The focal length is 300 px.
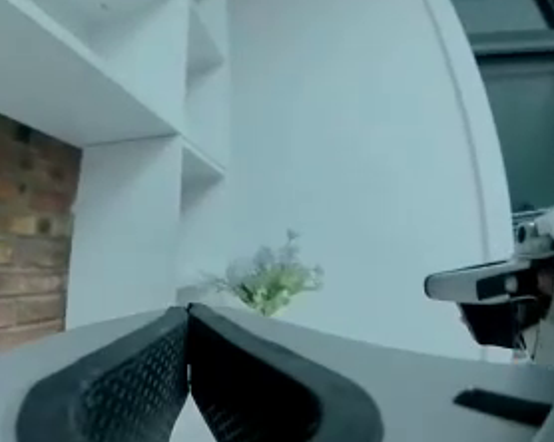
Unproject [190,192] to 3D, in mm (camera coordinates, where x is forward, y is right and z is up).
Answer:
(735, -214, 69)

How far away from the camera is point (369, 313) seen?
950 mm

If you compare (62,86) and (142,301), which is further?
(142,301)

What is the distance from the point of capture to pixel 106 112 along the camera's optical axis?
0.362 meters

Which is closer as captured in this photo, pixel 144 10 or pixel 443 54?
pixel 144 10

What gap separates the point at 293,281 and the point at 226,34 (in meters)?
0.704

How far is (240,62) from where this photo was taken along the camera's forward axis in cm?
107.4

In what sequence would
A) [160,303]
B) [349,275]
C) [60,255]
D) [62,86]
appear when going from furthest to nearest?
[349,275], [60,255], [160,303], [62,86]

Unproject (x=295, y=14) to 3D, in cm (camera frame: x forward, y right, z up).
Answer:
(106.9, 12.3, 81.2)

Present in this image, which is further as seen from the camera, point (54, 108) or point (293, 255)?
point (293, 255)

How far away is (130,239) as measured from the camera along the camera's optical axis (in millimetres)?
466

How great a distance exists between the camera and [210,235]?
71.7 centimetres

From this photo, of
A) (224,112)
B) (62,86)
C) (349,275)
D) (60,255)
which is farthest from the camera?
(349,275)

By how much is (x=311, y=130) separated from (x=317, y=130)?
0.020 meters

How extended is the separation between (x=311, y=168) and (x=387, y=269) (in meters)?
0.389

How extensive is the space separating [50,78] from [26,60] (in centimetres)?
4.3

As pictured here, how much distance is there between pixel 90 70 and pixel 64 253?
18.01 inches

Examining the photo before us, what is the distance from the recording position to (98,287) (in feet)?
1.531

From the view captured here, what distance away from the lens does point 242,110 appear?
1051 millimetres

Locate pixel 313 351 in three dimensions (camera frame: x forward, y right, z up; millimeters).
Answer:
(89, 12, -37)

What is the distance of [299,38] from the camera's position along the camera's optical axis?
1.056 meters

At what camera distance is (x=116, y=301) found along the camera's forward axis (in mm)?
460

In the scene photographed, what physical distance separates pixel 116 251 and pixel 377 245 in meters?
0.758
